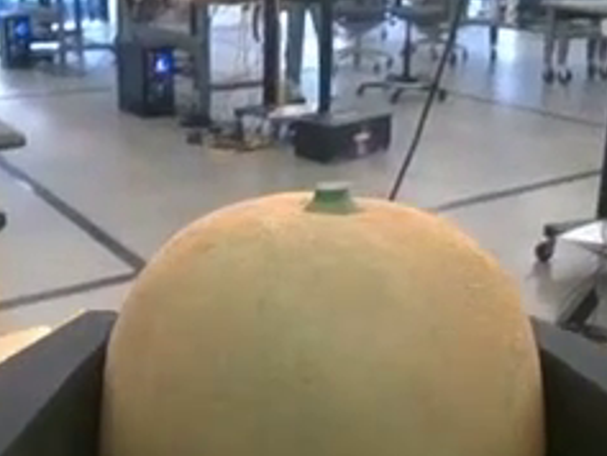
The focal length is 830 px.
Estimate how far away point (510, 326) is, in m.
0.092
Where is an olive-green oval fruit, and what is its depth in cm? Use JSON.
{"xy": [323, 416], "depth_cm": 8.1}
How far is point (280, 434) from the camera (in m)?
0.081
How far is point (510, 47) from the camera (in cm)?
665.1
